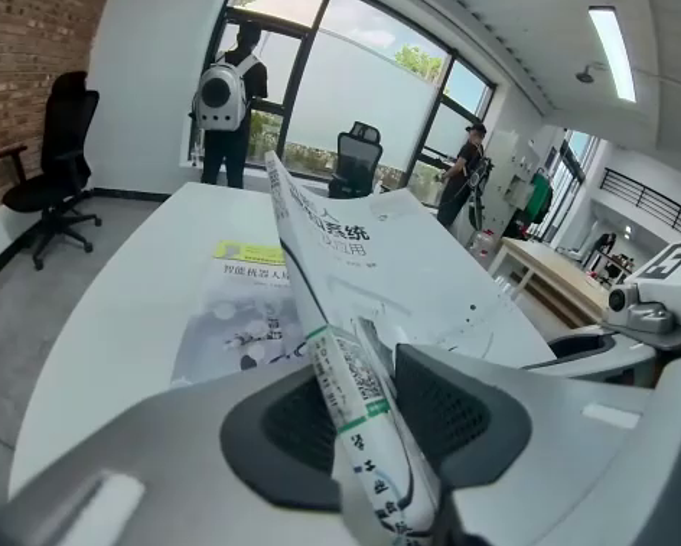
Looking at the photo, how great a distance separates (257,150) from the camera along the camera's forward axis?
6.571ft

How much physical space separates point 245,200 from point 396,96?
98.17 inches

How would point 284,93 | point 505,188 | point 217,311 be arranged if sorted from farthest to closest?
point 505,188 > point 284,93 > point 217,311

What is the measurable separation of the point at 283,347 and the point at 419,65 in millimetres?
3041

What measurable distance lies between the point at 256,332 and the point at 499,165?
3.127m

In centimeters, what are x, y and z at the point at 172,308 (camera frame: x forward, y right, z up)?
(20.5, -17.6, -4.1)

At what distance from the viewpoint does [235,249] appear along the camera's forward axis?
0.965 ft

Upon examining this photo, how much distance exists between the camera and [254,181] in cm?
194.6

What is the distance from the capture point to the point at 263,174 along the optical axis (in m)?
2.018

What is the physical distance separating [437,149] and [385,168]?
0.821 meters

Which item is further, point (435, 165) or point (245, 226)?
point (435, 165)

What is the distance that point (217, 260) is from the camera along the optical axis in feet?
0.870

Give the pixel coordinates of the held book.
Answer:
(342, 246)

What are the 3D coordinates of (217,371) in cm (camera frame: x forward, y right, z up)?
(15.9, -9.8, -7.9)

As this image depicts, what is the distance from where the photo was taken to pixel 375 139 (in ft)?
6.137

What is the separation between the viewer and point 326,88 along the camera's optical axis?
1.762 meters

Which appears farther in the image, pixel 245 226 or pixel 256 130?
pixel 256 130

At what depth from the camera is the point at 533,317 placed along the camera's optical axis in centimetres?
189.9
